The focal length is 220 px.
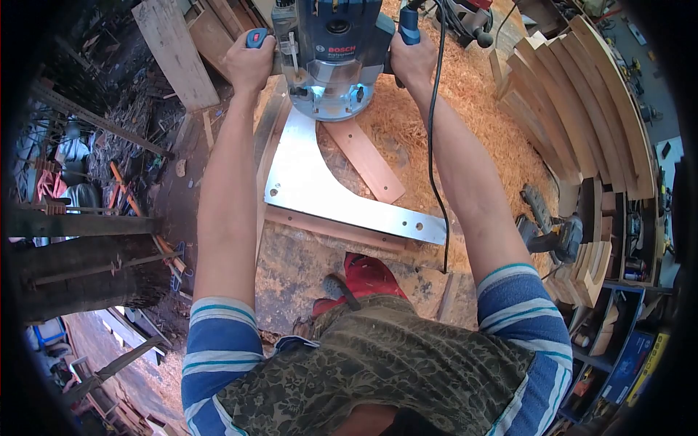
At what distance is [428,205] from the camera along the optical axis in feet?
1.58

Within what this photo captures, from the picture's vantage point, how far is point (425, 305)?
1.37 meters

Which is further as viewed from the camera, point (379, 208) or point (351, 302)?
point (351, 302)

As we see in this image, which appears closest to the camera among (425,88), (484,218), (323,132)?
(484,218)

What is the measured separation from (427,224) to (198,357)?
42.2 centimetres

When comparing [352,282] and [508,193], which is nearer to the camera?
[508,193]

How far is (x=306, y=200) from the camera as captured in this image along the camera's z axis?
0.40 metres

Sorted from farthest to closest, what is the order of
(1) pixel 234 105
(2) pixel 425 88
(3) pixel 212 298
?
1. (2) pixel 425 88
2. (1) pixel 234 105
3. (3) pixel 212 298

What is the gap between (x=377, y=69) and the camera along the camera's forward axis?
0.33 m

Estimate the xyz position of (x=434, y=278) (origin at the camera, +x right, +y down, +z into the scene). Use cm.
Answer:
(57.3, 43.1, 137.8)

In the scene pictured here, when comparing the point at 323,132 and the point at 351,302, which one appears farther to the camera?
the point at 351,302

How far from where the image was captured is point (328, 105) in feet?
1.28

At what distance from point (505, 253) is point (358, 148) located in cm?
35.0

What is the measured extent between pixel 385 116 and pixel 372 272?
459 mm

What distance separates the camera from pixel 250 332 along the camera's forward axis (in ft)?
0.65

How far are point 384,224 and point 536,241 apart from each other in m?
0.41

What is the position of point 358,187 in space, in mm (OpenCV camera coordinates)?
(20, -55, 469)

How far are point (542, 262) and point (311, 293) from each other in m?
1.21

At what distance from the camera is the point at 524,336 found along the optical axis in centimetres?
13.8

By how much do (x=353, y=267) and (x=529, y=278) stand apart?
0.62 metres

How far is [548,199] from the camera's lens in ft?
1.75

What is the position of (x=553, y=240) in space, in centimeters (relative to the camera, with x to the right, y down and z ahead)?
(46.5, 6.2, 34.6)

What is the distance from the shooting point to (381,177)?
46.1 cm
